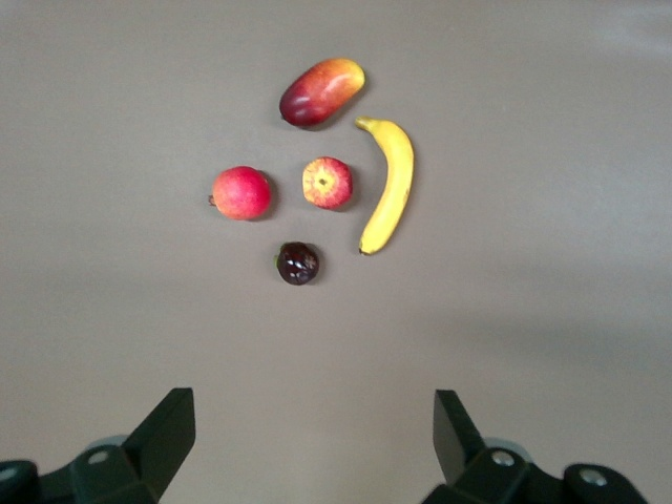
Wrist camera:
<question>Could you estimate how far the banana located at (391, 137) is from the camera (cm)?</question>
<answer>Maybe 54.1 cm.</answer>
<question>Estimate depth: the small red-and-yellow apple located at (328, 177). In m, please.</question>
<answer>Roughly 0.530 m.</answer>
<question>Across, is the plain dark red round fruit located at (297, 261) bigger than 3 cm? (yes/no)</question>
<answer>Yes.</answer>
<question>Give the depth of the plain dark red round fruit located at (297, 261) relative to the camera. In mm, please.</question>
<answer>Roughly 559 mm.</answer>
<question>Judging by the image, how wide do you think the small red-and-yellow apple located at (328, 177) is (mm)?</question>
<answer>About 65 mm.</answer>
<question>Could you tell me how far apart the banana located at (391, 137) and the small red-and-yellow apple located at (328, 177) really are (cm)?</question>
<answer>Best guess: 10.1 cm.</answer>
